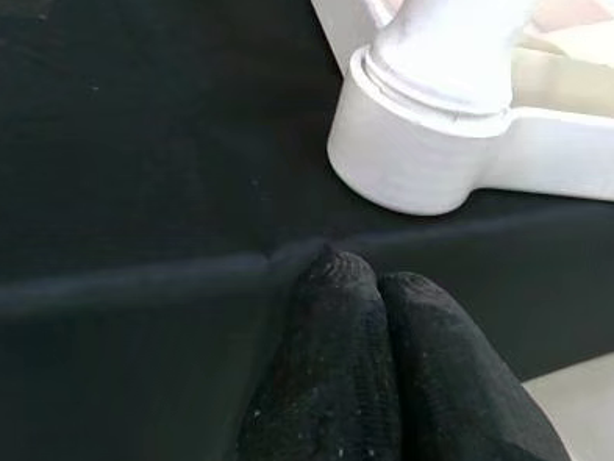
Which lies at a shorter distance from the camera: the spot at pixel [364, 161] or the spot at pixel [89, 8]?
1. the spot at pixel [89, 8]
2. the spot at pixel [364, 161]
2.
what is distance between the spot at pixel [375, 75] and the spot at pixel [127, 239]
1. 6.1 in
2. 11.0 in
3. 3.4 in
3.
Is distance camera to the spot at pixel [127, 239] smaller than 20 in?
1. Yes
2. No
1.
